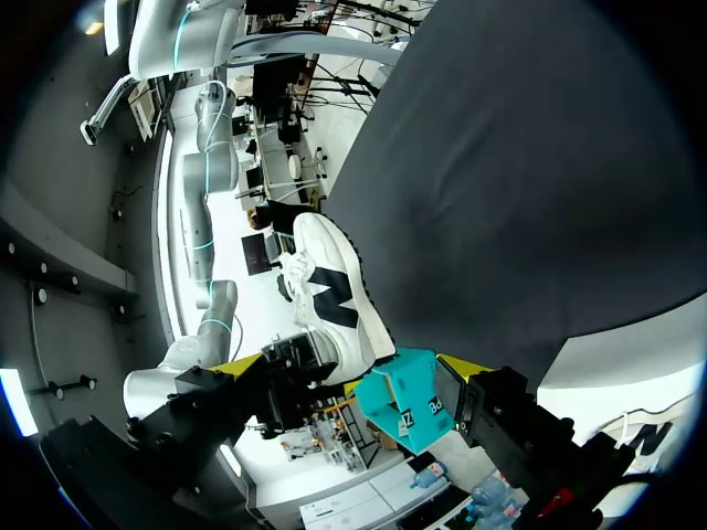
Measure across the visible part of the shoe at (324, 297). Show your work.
True size ≈ 11.6 cm
Endpoints: (295, 310), (362, 282)
Apparent size = √((362 - 295)² + (310 - 282)²) = 73 px
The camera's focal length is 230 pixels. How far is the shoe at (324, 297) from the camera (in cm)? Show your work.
Distance from the camera = focal length · true size / apparent size = 230 · 11.6 / 73 = 36.5 cm
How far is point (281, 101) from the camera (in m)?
2.65
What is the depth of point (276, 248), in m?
3.14
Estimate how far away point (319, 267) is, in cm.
35.7
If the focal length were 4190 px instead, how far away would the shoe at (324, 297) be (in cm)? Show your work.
Distance from the camera = focal length · true size / apparent size = 4190 · 11.6 / 73 = 665.8 cm
